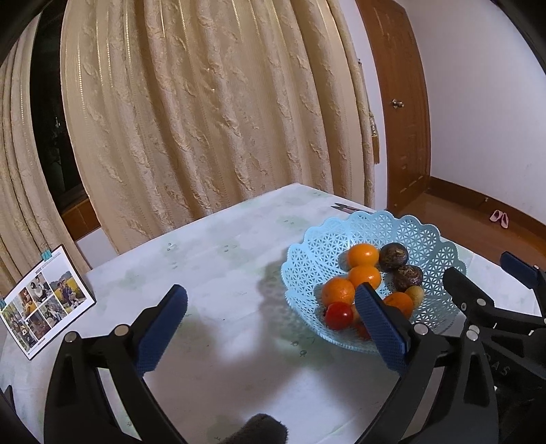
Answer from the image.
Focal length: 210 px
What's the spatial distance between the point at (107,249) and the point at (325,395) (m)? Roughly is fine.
0.83 m.

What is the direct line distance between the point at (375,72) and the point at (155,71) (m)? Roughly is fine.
1.29 m.

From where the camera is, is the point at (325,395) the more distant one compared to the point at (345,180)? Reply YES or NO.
NO.

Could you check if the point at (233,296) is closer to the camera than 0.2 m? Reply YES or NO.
NO.

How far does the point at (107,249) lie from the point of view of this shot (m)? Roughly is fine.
0.62 m.

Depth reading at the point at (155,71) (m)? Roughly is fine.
0.41 m.

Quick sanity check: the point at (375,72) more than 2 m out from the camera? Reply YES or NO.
NO.

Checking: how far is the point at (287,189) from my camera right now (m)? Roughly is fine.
0.57 m.

